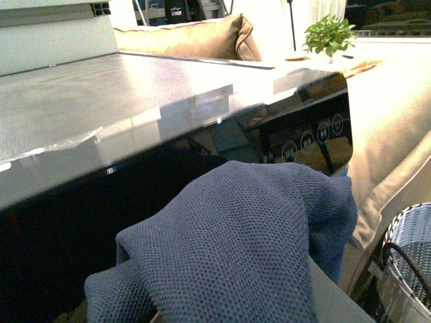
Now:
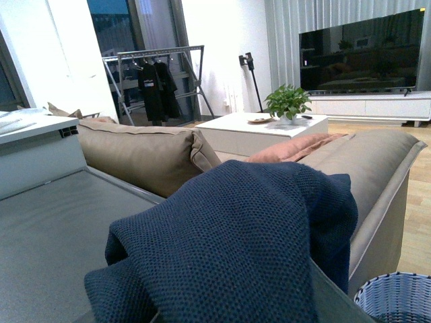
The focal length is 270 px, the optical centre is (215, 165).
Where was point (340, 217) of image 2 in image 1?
on the gripper
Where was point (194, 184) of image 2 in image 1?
on the gripper
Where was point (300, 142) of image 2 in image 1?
[349, 65]
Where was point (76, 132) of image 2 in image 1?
[109, 13]
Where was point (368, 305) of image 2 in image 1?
[404, 230]
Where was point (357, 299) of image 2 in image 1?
[397, 219]
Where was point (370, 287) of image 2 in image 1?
[411, 213]
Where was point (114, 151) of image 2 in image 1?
[147, 48]
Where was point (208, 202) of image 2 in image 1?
on the gripper
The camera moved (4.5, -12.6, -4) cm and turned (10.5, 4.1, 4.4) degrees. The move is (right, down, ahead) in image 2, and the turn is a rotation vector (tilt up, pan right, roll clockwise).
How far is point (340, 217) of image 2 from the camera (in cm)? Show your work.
In image 1: it moves with the camera, so can't triangulate
Estimated depth ~ 10.2 cm
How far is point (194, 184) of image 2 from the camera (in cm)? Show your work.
In image 1: it moves with the camera, so can't triangulate
Estimated depth ~ 8.3 cm
